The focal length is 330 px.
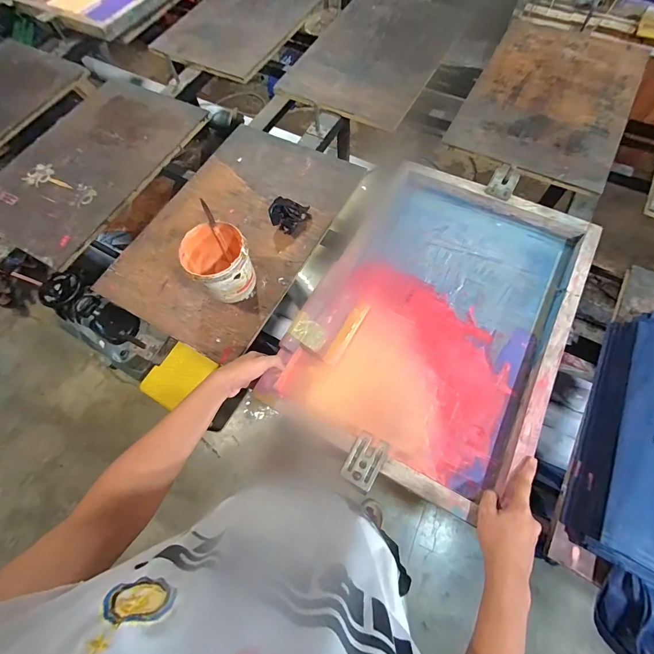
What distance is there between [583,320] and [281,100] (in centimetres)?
158.8

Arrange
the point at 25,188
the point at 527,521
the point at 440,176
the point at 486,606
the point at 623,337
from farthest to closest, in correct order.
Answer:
1. the point at 25,188
2. the point at 440,176
3. the point at 623,337
4. the point at 527,521
5. the point at 486,606

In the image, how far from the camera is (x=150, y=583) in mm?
244

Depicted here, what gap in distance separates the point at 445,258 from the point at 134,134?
0.95m

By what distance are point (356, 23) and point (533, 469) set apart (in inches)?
55.24

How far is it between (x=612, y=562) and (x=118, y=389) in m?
1.83

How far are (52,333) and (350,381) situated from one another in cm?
176.9

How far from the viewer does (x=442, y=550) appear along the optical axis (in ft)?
4.33

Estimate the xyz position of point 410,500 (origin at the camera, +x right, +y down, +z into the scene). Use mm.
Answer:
(350, 730, 1405)

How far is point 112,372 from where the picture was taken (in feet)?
5.37

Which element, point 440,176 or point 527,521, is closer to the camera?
point 527,521

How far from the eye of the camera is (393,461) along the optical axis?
0.54 meters

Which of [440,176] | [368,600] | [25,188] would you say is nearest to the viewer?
[368,600]

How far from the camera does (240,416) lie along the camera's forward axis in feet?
5.07

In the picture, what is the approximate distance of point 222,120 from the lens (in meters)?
2.24

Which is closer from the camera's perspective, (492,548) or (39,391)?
(492,548)

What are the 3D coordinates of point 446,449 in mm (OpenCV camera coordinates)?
(208, 214, 580)

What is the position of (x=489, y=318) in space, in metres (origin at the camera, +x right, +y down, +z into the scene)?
(0.331, -0.017, 0.676)

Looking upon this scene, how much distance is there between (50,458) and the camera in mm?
1574

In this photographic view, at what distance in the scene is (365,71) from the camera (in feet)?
3.46

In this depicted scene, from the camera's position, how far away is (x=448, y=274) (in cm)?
71.7

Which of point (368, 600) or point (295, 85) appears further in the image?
point (295, 85)

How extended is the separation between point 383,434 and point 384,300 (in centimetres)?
26.5
